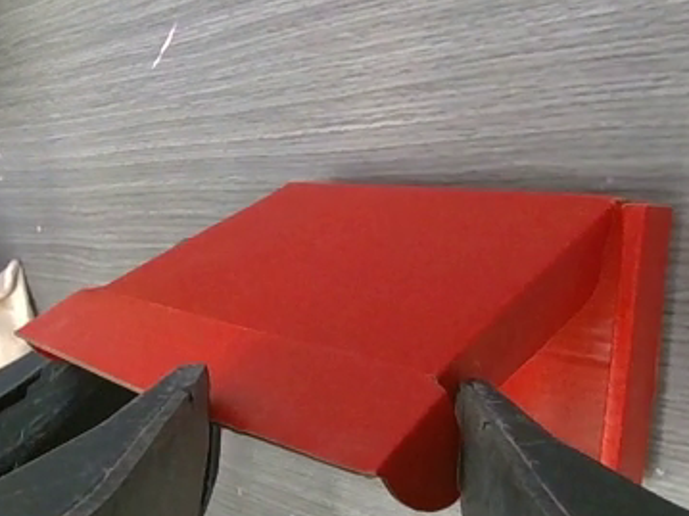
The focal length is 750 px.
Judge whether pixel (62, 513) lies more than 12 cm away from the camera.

Nope.

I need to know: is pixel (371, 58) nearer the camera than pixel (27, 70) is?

Yep.

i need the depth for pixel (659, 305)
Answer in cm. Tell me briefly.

Approximately 19.8 cm.

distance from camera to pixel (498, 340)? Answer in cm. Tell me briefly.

Somewhere near 15.6 cm.

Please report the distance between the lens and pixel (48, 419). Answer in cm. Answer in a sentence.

Pixel (48, 419) sits about 19.9 cm away.

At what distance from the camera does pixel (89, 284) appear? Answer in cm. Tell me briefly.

Approximately 40.6 cm.

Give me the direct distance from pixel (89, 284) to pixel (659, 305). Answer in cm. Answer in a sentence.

My estimate is 30.4 cm.

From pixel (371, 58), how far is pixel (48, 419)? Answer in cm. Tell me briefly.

15.5 cm or so.

